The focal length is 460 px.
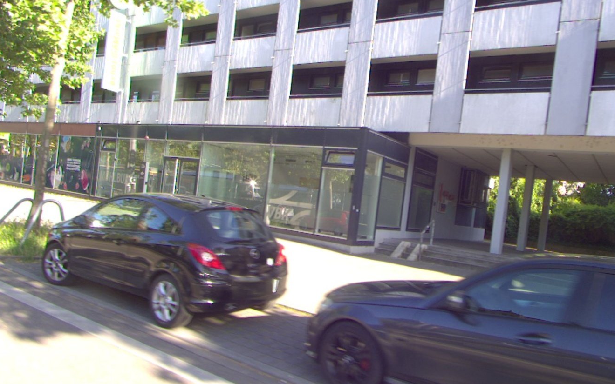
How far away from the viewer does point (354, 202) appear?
15.5 metres

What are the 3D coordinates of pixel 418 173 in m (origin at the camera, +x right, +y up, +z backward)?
(4.69, 0.73, -19.01)

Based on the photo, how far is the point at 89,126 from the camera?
26.3 m

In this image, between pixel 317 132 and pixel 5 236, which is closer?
pixel 5 236

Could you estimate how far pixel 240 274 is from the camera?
548 cm

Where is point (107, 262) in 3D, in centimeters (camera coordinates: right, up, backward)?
(-250, -87, -613)

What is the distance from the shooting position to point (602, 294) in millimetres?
3000

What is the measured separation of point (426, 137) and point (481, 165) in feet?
17.3

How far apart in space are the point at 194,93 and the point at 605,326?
2607cm

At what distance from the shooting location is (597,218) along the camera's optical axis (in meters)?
25.9

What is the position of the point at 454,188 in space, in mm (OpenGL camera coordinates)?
(7400, 191, -22481)

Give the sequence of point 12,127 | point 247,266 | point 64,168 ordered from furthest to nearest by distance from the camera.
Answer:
point 12,127, point 64,168, point 247,266

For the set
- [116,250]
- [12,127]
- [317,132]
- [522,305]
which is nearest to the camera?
[522,305]

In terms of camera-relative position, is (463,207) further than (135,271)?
Yes

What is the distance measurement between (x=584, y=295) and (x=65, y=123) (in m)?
29.6

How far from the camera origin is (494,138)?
1621 centimetres

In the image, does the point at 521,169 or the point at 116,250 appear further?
the point at 521,169

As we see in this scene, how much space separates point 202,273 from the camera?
5.22m

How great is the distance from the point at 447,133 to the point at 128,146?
58.0 feet

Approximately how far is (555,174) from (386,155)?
9.73 metres

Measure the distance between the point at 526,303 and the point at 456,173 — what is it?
61.8 feet

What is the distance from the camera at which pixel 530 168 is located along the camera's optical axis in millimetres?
19060

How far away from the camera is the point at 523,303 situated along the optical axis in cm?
454
